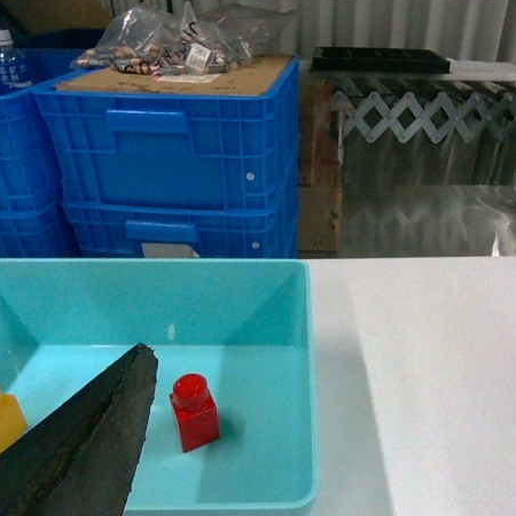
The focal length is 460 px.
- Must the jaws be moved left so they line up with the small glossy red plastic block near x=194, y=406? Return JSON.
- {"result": true}
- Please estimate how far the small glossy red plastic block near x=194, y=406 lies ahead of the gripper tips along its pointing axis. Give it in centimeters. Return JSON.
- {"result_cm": 16.8}
